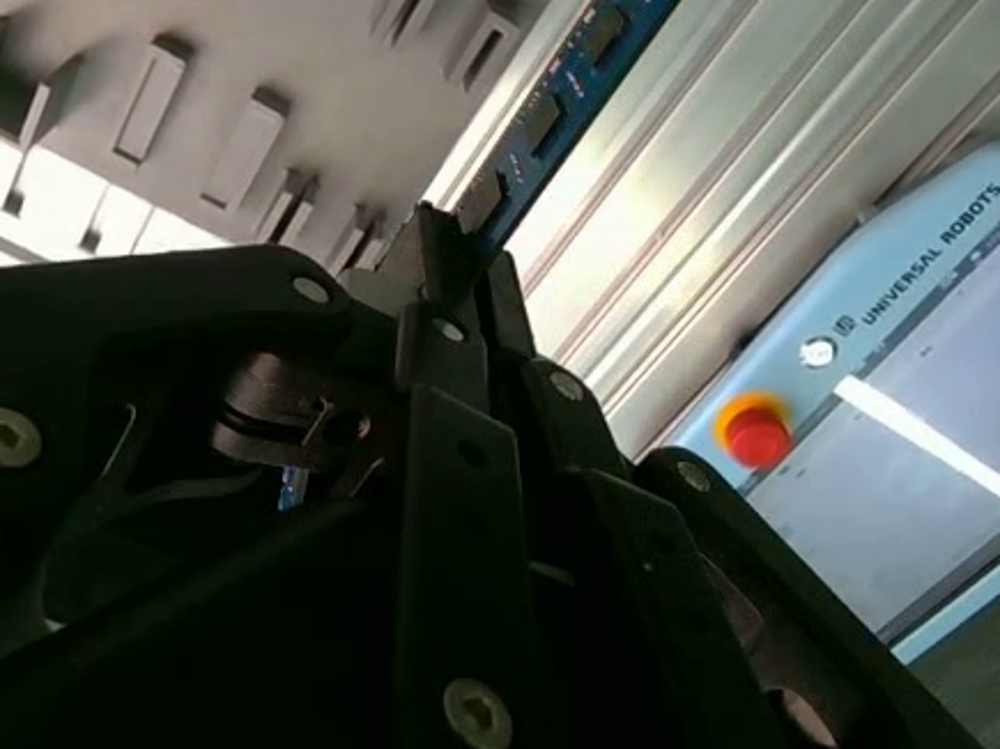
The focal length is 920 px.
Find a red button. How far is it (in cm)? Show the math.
Position in the image: (755, 433)
Opposite edges: (732, 455), (783, 421)
Apparent size = √((783 − 732)² + (455 − 421)²) = 61 px
Actual size ≈ 2.9 cm
Distance from the camera = focal length × actual size / apparent size = 920 × 2.9 / 61 = 43.7 cm
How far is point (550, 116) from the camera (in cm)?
15.5
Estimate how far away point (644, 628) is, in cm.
8.4
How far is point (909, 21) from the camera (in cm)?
38.5
